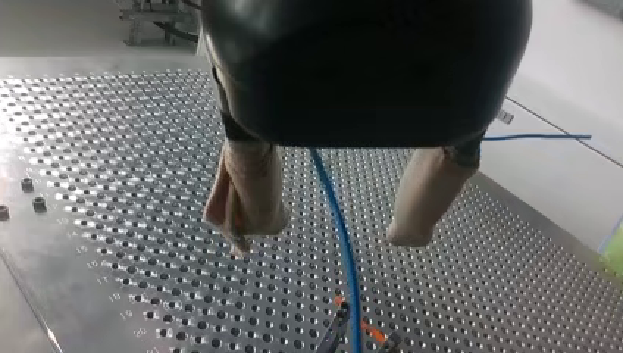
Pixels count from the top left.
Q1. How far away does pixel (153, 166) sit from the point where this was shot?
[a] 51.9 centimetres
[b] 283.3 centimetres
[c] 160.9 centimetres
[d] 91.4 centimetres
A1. a

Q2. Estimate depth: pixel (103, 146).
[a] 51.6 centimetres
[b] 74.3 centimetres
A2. a

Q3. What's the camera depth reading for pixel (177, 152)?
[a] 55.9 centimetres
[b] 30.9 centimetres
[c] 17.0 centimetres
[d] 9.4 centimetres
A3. a

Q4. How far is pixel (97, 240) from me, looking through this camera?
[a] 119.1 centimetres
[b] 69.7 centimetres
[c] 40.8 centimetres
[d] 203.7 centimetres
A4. c

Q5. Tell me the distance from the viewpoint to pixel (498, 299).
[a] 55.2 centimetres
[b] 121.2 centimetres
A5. a

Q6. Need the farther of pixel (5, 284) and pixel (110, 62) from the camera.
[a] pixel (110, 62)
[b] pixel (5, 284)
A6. a

